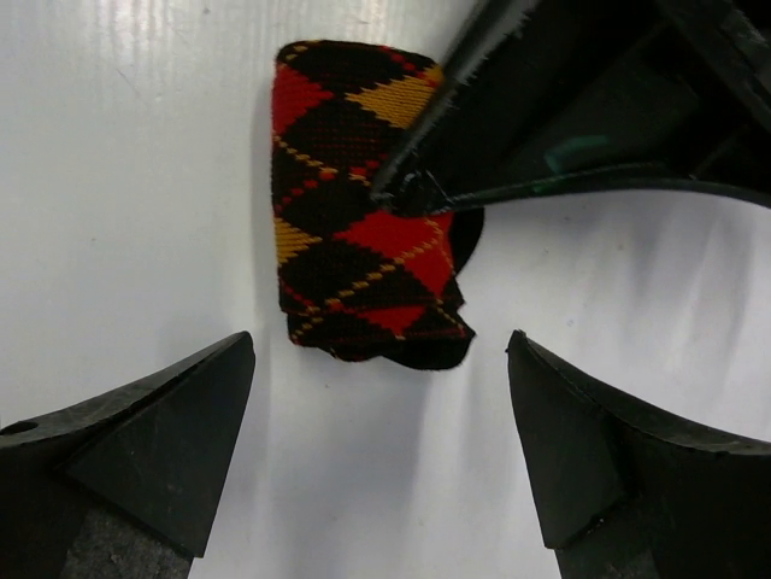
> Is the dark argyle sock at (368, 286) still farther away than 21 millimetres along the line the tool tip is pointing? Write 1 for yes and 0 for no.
0
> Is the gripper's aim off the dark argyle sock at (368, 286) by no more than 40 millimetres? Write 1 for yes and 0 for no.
1
